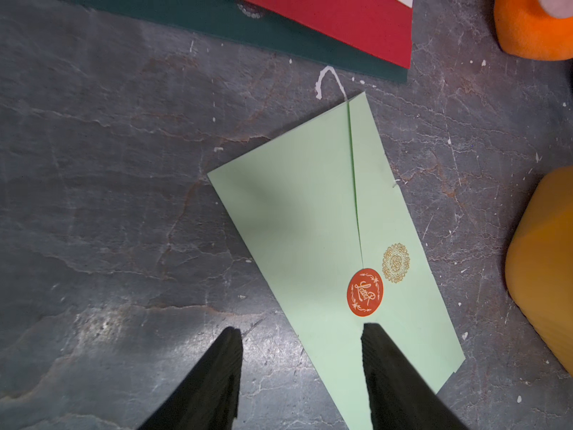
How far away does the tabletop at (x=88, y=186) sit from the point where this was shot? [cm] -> 11.3 cm.
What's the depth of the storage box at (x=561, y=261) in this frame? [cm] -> 16.7 cm.
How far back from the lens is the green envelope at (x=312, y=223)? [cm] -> 14.8 cm.
